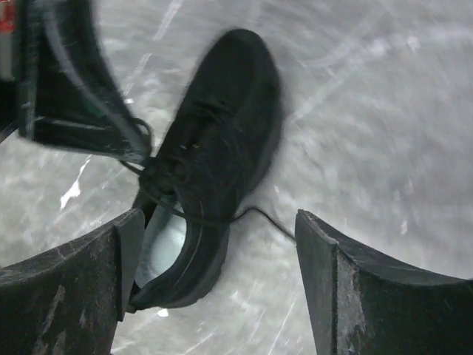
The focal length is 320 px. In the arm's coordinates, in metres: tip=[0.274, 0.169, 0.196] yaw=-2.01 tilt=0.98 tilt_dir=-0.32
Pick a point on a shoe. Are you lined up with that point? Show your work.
Shoe: pixel (216, 163)
Spot straight below the gripper: (259, 211)
Gap right in the picture ≈ -0.029 m
Gap up in the picture ≈ 0.041 m
Picture right, in the arm's axes = (cos(yaw), sin(yaw)) = (cos(-2.01), sin(-2.01)) = (-0.425, -0.905)
Picture up, in the arm's axes = (-sin(yaw), cos(yaw)) = (0.905, -0.425)
Move = gap right * picture right + gap up * picture up = -0.029 * (-0.425, -0.905) + 0.041 * (0.905, -0.425) = (0.049, 0.009) m
Target = tip + move = (0.274, 0.169) + (0.049, 0.009) = (0.323, 0.178) m
Distance to move = sqrt(0.049^2 + 0.009^2) = 0.050 m
Lined up (within 0.02 m)? 0.050 >= 0.02, so no
